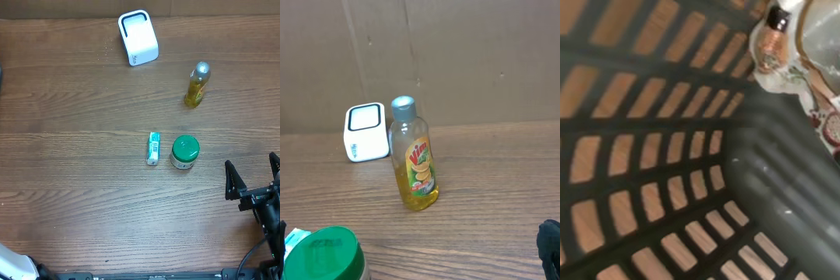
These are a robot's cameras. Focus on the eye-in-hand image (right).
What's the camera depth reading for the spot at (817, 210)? Maybe 0.275 m.
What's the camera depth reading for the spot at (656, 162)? Maybe 0.230 m.
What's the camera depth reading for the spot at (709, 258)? Maybe 0.229 m.
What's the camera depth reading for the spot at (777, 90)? Maybe 0.227 m.
